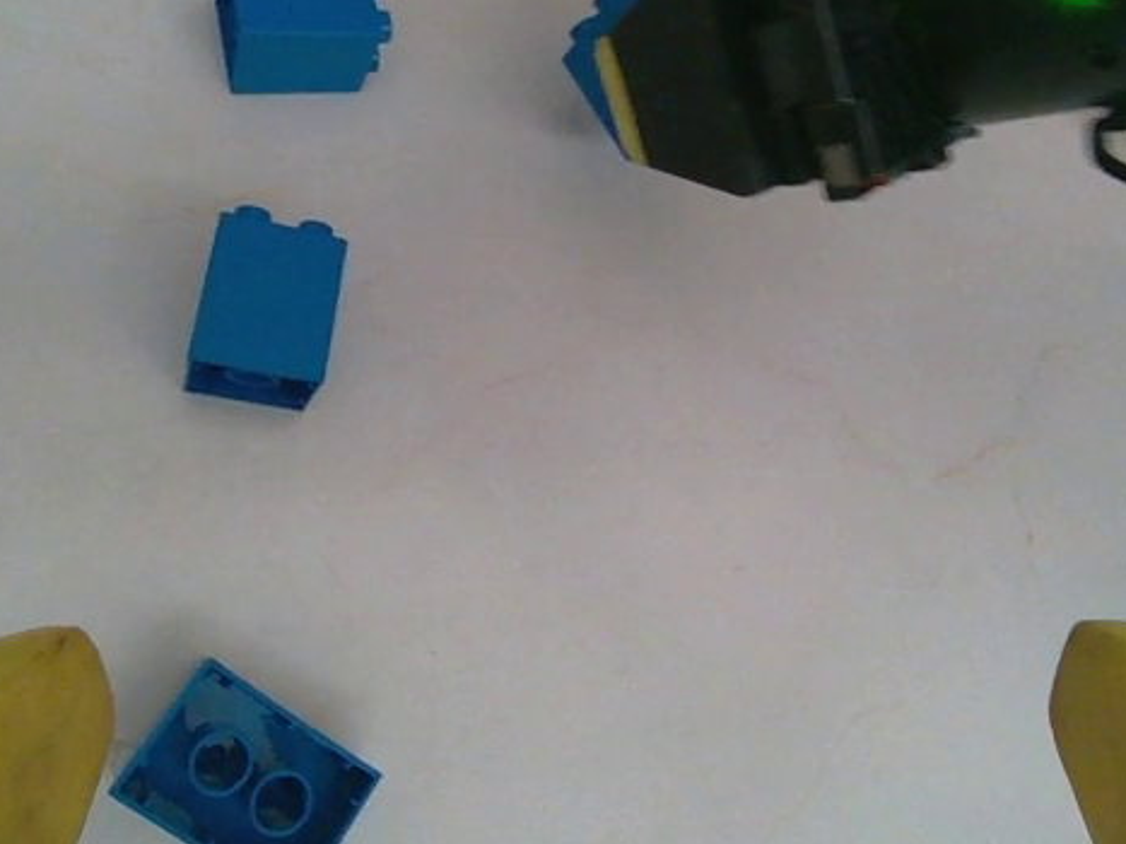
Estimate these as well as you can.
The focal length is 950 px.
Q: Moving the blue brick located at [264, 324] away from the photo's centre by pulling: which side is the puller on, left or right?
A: left
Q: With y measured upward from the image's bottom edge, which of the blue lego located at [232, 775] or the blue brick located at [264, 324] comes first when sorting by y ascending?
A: the blue lego
